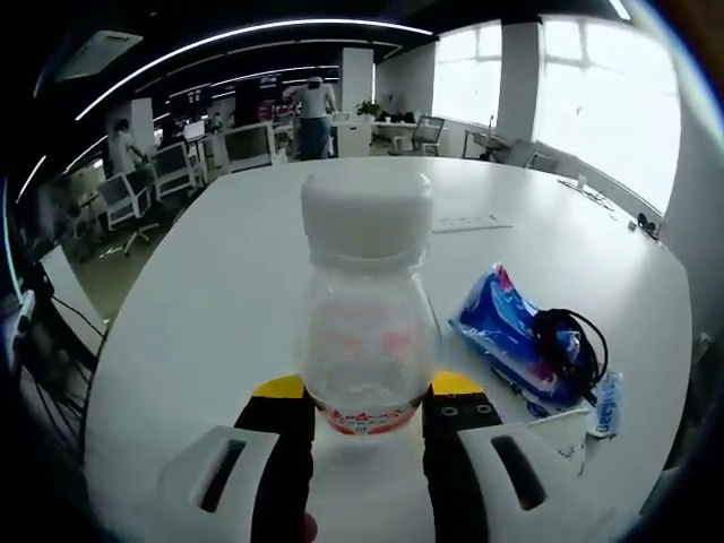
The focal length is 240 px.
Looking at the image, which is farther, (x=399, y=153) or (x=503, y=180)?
(x=399, y=153)

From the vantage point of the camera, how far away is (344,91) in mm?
4535

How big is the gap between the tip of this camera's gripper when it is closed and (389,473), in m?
0.096

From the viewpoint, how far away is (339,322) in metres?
0.079

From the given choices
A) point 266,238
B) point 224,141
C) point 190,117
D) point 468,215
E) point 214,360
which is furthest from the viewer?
point 190,117

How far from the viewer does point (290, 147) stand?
107.65 inches

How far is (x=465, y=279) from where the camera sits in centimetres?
29.3

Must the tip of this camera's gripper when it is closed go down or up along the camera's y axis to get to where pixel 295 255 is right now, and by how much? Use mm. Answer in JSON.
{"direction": "up", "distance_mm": 72}

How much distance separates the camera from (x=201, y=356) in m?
0.190

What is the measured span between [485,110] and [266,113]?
2971mm

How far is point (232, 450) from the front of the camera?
48mm

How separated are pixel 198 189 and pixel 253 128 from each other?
4.915 ft

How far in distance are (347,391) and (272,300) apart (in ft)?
0.684

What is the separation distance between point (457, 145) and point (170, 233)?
12.388 feet

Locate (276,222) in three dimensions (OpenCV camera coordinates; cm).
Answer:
(-17.0, -8.9, 41.3)

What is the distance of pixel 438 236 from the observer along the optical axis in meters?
0.377

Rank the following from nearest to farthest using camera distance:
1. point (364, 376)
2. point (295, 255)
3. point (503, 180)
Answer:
point (364, 376)
point (295, 255)
point (503, 180)

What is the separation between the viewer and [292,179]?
0.627 m

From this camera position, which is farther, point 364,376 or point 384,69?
point 384,69

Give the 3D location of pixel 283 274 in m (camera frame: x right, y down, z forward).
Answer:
(-0.110, 0.005, 0.296)

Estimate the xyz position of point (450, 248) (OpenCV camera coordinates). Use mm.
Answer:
(126, -34, 352)

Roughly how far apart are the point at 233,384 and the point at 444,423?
0.621 feet

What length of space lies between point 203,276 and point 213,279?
1.00 inches

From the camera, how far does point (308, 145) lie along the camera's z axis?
7.564 feet

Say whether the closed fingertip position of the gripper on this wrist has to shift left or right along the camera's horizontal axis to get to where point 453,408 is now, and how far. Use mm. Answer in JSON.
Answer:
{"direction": "right", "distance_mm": 33}

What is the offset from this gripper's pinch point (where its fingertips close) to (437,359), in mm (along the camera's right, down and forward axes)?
(65, 30, 77)

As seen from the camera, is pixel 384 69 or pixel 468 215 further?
pixel 384 69
